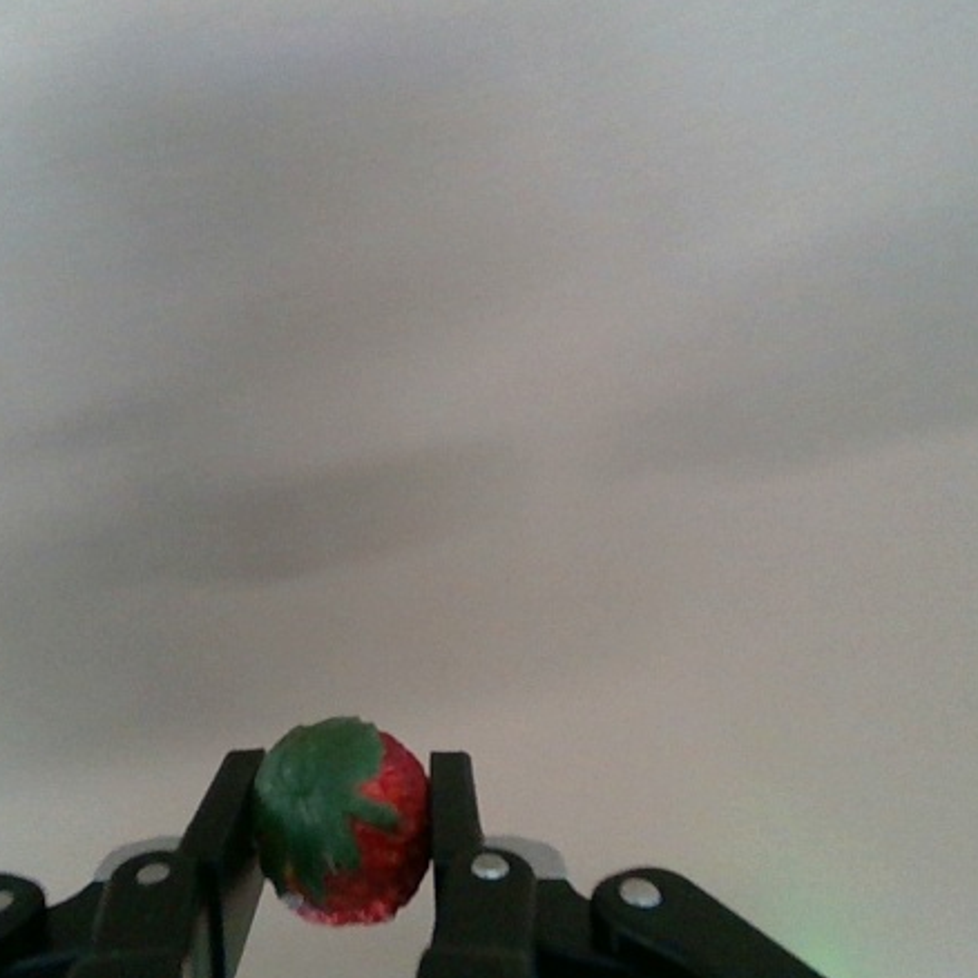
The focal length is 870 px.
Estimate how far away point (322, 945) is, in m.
0.41
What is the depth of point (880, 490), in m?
0.26
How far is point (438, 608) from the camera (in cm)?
29.5
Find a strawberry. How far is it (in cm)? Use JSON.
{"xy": [340, 789], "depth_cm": 13.0}
